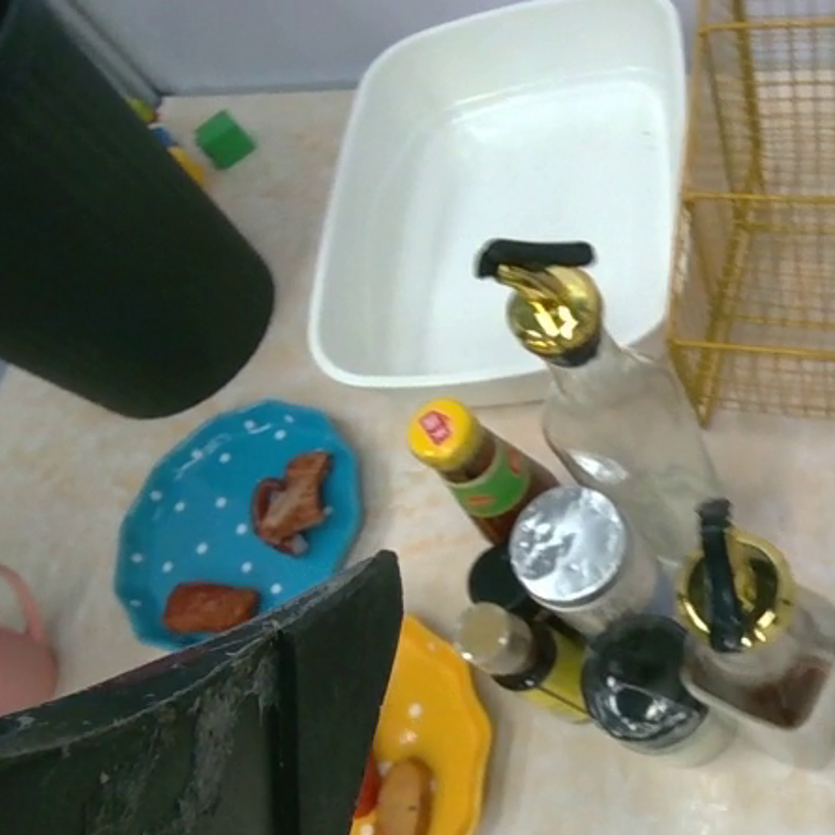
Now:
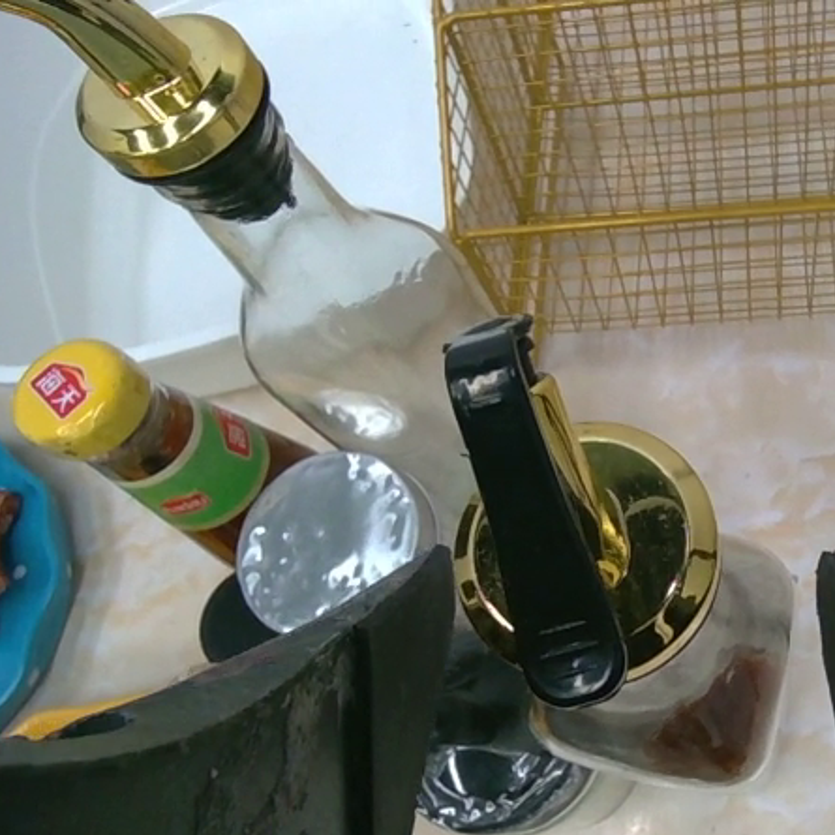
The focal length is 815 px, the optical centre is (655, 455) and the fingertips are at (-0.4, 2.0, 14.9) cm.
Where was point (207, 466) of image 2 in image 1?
[498, 480]
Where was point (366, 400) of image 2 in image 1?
[606, 460]
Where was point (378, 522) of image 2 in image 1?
[596, 533]
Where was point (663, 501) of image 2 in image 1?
[770, 574]
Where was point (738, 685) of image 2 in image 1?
[802, 679]
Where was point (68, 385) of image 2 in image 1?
[440, 426]
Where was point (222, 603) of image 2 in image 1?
[486, 564]
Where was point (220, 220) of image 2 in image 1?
[560, 367]
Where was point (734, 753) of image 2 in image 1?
[794, 713]
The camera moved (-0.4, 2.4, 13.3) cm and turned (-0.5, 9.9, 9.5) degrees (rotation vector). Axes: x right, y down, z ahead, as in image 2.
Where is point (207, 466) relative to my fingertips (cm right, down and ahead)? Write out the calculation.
In image 1: (498, 480)
Lens distortion: small
With the camera's turn undone = (498, 480) rotated by (0.5, -9.9, -9.5) degrees = (352, 513)
Parallax in x = 352 − 207 = 145 px
Pixels from centre = 352 − 655 = -303 px
Depth = (focal length × move right − pixels from centre × move ahead) / parallax = (815 × (-0.4) − (-303) × 13.3) / 145 = (-326 − (-4029.9)) / 145 = 3703.9 / 145 = 25.5 cm
Right of the camera ≈ -14.2 cm
Down from the camera ≈ 0.3 cm
From the fingertips = (right, down, depth) − fingertips = (-14.2, 0.3, 25.5) − (-0.4, 2.0, 14.9) = (-13.8, -1.7, 10.6) cm
Between the fingers? no
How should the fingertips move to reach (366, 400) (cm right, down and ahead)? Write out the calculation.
In image 1: (606, 460)
Lens distortion: small
With the camera's turn undone = (606, 460) rotated by (0.5, -9.9, -9.5) degrees = (463, 473)
Parallax in x = 463 − 366 = 97 px
Pixels from centre = 463 − 655 = -192 px
Depth = (focal length × move right − pixels from centre × move ahead) / parallax = (815 × (-0.4) − (-192) × 13.3) / 97 = (-326 − (-2553.6)) / 97 = 2227.6 / 97 = 23.0 cm
Right of the camera = (x − centre x) × depth / focal length = (366 − 655) × 23.0 / 815 = -8.2 cm
Down from the camera = (y − centre y) × depth / focal length = (400 − 455) × 23.0 / 815 = -1.6 cm
From the fingertips = (right, down, depth) − fingertips = (-8.2, -1.6, 23.0) − (-0.4, 2.0, 14.9) = (-7.8, -3.6, 8.1) cm
Between the fingers? no
